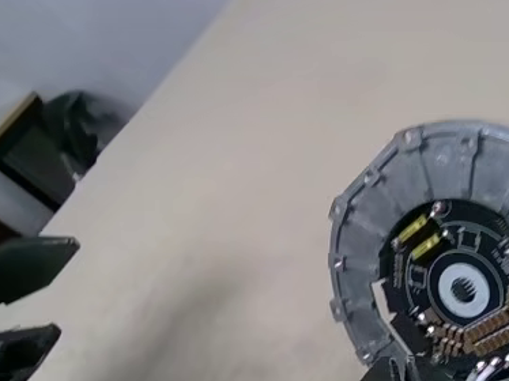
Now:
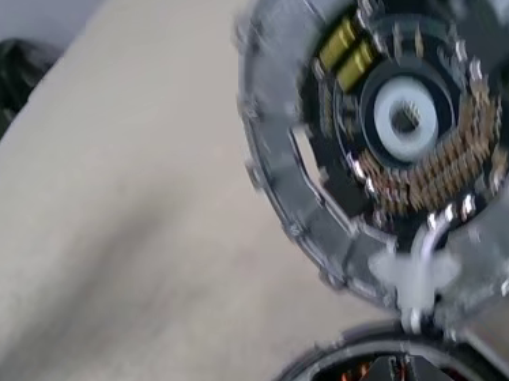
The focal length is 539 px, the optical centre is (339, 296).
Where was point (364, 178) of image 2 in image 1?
[426, 327]
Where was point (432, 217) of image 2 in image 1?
[480, 364]
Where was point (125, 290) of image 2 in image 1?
[193, 361]
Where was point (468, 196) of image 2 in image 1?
out of view
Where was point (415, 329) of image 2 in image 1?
out of view
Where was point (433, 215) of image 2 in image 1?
[482, 363]
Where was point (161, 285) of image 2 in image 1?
[227, 361]
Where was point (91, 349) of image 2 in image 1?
out of view
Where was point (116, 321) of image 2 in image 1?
out of view
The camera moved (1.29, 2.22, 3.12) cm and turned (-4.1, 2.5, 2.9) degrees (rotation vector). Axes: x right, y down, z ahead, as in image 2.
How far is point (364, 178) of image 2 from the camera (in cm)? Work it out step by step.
In image 1: (426, 327)
Lens distortion: small
Corrected for the turn = (426, 327) rotated by (4.1, -2.5, -2.9) degrees = (402, 285)
Parallax in y = 285 - 178 = 107 px
Pixels from centre = 285 - 296 = -11 px
Depth = (focal length * move down - pixels from centre * move ahead) / parallax = (539 * 2.22 - (-11) * 3.12) / 107 = (1196.58 - (-34.32)) / 107 = 1230.9 / 107 = 11.5 cm
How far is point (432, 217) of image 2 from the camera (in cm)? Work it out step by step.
In image 1: (480, 364)
Lens distortion: small
Corrected for the turn = (480, 364) rotated by (4.1, -2.5, -2.9) degrees = (457, 318)
Parallax in y = 318 - 217 = 101 px
Pixels from centre = 318 - 296 = 22 px
Depth = (focal length * move down - pixels from centre * move ahead) / parallax = (539 * 2.22 - 22 * 3.12) / 101 = (1196.58 - 68.64) / 101 = 1127.94 / 101 = 11.2 cm
